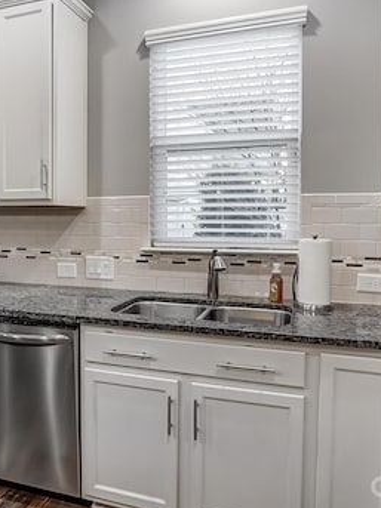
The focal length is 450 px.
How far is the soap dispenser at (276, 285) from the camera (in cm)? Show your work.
Edges: (275, 262), (275, 303)
Real size ≈ 20.4 cm
Size in pixels = 303 - 262 = 41 px
Depth = focal length · real size / size in pixels = 450 · 20.4 / 41 = 223.9 cm
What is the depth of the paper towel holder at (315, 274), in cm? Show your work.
Edges: (313, 236), (313, 312)
Real size ≈ 35.8 cm
Size in pixels = 312 - 236 = 76 px
Depth = focal length · real size / size in pixels = 450 · 35.8 / 76 = 212.0 cm
